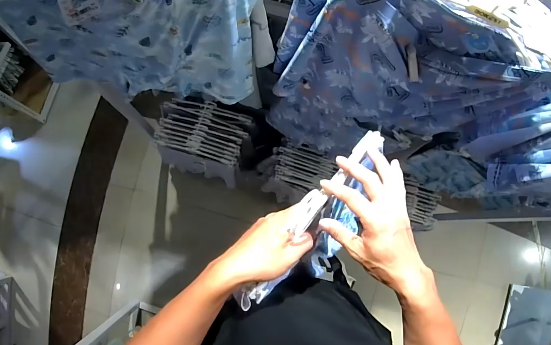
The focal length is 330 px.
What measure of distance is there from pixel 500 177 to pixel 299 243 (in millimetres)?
390

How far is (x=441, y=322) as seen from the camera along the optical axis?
1.106 feet

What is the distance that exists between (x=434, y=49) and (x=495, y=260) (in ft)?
6.602

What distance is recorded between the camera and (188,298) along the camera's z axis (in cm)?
34.8

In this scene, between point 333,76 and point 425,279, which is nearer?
point 425,279

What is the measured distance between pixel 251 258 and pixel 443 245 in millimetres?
1902

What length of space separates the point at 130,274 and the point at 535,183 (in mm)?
1639

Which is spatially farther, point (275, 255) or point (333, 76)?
point (333, 76)

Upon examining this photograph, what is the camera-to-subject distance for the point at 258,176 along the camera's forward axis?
1413 millimetres

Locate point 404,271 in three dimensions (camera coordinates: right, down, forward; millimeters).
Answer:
(144, 108, 340)

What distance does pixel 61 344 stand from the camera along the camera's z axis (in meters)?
1.312

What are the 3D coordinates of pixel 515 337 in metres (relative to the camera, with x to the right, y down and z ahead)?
(1.702, 1.102, 1.682)

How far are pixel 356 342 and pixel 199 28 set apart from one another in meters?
0.425

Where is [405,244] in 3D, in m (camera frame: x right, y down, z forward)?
(0.145, 0.078, 0.347)

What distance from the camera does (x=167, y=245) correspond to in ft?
4.825

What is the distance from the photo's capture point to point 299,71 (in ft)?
1.541

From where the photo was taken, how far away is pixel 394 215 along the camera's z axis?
35.4 centimetres

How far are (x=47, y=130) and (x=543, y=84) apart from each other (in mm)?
2111

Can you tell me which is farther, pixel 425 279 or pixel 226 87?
pixel 226 87

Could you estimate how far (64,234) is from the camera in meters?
1.494

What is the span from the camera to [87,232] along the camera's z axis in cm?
146.2
